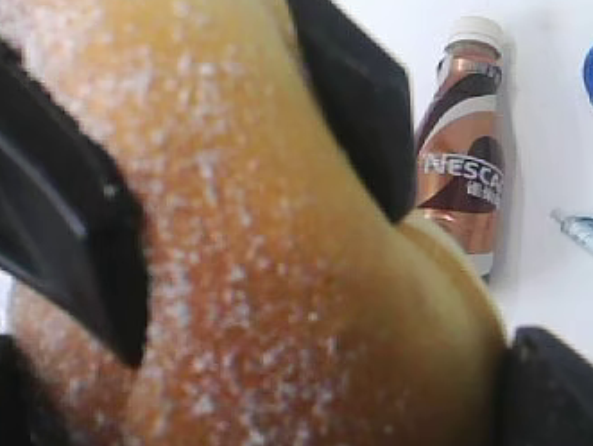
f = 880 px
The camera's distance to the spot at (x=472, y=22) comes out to 53 cm.
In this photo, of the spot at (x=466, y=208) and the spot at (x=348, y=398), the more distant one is the spot at (x=466, y=208).
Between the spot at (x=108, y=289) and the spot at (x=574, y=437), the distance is 5 cm.
